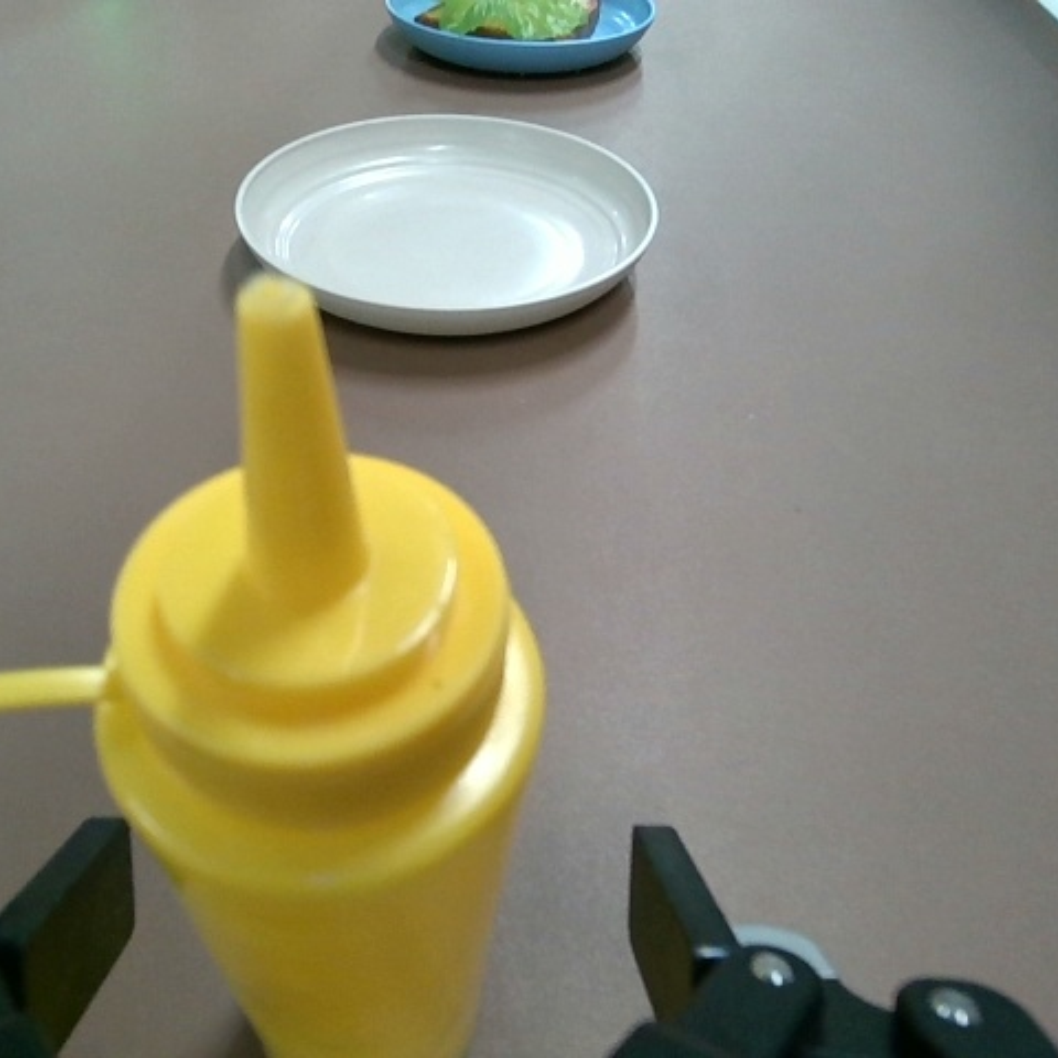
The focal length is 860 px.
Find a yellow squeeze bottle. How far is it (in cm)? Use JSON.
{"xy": [320, 710], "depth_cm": 6.9}
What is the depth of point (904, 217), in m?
0.448
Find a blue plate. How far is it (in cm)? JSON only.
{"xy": [521, 56], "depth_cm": 56.3}
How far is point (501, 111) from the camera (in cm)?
54.4
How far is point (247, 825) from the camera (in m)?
0.075
